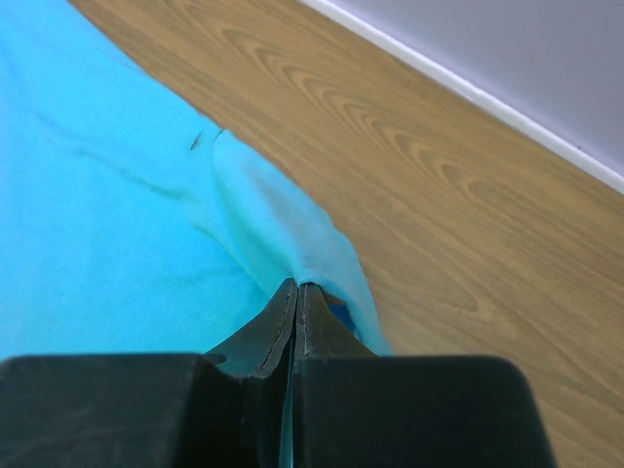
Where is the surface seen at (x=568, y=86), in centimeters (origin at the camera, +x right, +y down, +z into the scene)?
(17.6, -10.4, 26.3)

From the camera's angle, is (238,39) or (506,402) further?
(238,39)

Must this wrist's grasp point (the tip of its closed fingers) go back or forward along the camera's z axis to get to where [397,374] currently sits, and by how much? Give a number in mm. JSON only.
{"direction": "back", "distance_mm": 116}

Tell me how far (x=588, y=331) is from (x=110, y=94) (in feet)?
1.265

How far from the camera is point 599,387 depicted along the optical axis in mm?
236

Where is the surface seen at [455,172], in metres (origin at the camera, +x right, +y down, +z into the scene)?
(0.104, -0.047, 0.282)

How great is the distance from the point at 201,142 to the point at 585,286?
0.940 feet

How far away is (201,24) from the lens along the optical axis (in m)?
0.326

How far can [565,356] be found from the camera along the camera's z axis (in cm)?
24.2

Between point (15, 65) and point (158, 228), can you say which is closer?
point (158, 228)

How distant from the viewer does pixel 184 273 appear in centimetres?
25.9

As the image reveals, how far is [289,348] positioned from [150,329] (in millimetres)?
195

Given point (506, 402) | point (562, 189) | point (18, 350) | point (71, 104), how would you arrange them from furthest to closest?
1. point (71, 104)
2. point (562, 189)
3. point (18, 350)
4. point (506, 402)

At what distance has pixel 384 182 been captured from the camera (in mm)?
279

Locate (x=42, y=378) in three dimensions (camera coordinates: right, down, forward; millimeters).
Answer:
(-23, 12, 33)

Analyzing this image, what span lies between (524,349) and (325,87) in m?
0.236

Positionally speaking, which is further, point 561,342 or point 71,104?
point 71,104

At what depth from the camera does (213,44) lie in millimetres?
320

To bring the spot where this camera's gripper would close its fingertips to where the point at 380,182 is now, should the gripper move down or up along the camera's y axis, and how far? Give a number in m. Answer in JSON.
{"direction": "up", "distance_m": 0.058}

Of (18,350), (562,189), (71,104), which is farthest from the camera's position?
(71,104)

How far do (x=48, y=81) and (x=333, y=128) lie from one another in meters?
0.235

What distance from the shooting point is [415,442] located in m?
0.029

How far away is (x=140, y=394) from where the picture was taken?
3.2cm

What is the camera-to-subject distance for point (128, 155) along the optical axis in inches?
11.28

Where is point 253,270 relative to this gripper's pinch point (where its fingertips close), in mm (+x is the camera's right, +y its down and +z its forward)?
(-34, 3, 101)

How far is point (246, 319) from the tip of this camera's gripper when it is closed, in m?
0.112

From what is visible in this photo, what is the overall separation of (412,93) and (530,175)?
0.108 meters
